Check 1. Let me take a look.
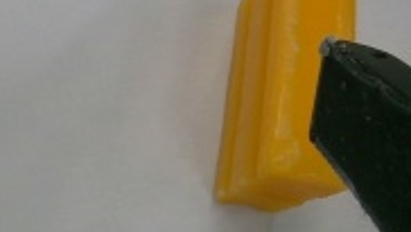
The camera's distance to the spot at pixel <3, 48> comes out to 223 mm.
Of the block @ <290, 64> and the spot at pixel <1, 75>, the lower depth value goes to the block @ <290, 64>.
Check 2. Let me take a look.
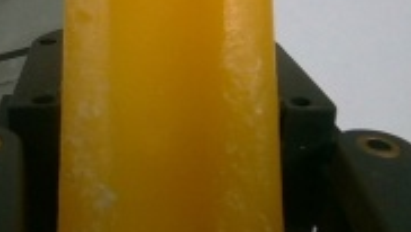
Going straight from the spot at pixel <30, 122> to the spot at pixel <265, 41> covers 41 mm.
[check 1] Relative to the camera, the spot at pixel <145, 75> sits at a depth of 237 mm.
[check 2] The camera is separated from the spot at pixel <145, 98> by 74 mm.
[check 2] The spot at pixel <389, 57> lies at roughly 243 mm from the camera.
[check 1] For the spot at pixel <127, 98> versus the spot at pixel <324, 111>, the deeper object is the spot at pixel <127, 98>.
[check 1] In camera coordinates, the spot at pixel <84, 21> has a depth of 238 mm.
